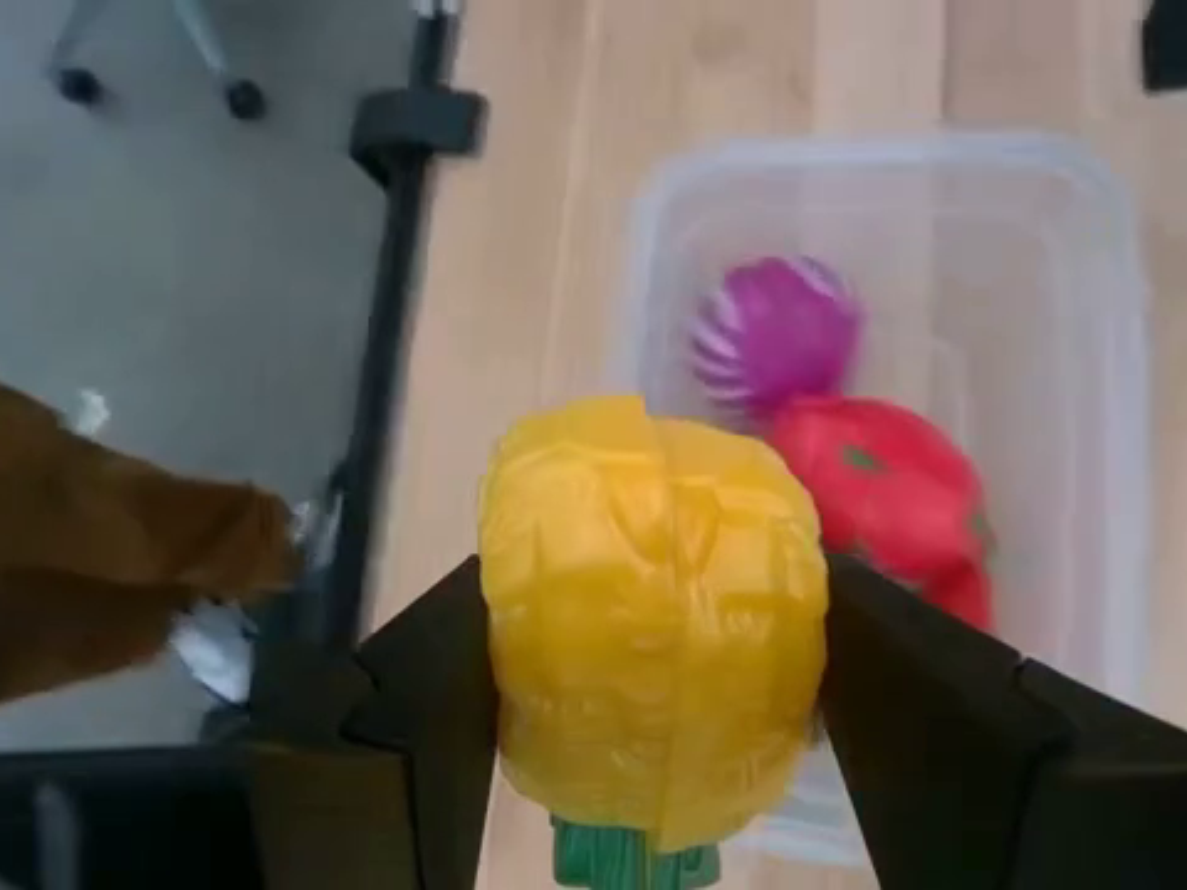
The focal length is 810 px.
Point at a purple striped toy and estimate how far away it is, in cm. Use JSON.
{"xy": [770, 334], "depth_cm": 23.7}
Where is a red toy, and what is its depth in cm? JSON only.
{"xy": [881, 485], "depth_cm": 21.7}
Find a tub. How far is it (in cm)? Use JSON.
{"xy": [901, 152], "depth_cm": 20.8}
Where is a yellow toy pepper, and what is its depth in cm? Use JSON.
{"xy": [656, 616], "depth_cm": 8.2}
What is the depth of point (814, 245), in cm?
25.7
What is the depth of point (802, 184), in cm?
22.5
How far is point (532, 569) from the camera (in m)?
0.086
